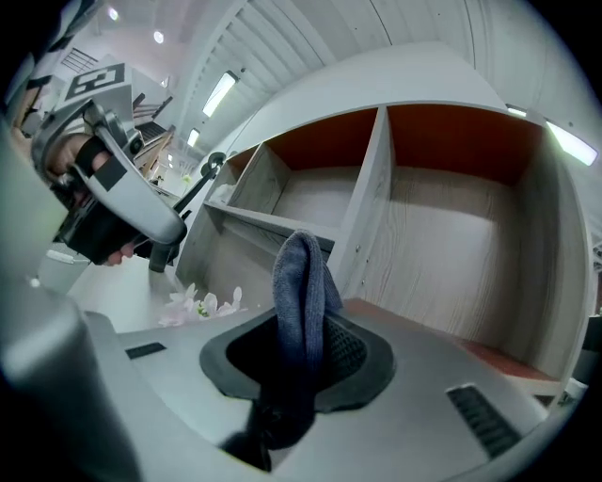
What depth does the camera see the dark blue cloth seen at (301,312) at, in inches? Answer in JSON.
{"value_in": 3.3}
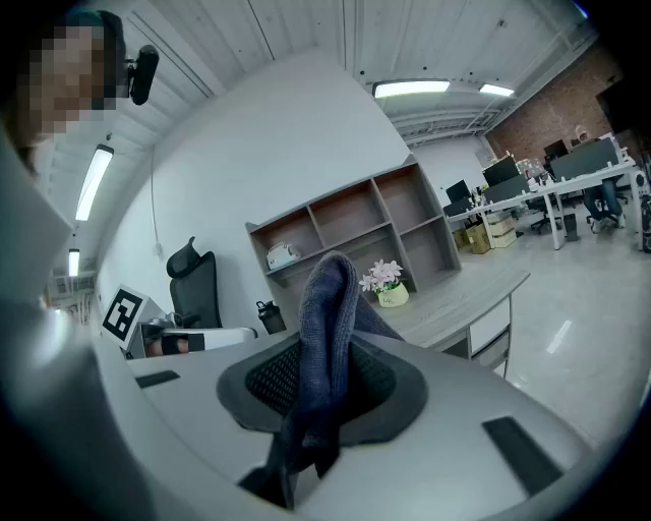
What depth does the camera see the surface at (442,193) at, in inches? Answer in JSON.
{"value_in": 117.6}
